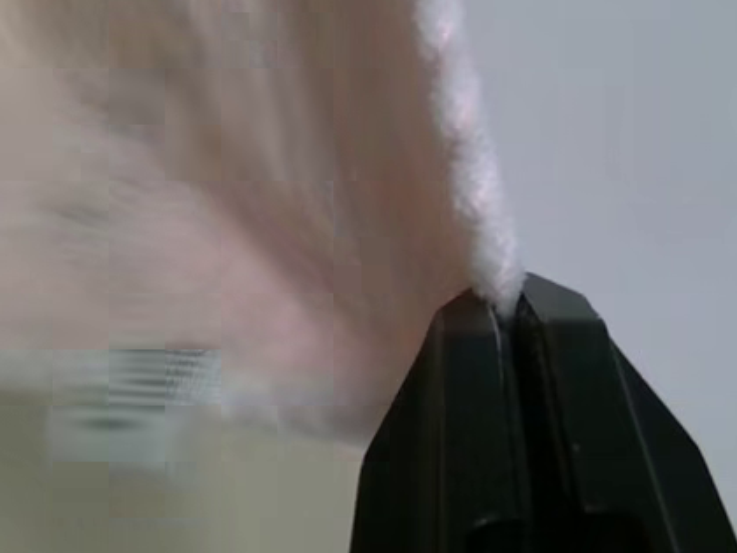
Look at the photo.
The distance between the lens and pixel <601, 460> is 6.1 cm.
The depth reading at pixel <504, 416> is 6.6 cm.
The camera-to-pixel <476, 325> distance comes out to 7.9 cm.
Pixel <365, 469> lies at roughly 6.9 cm from the camera.
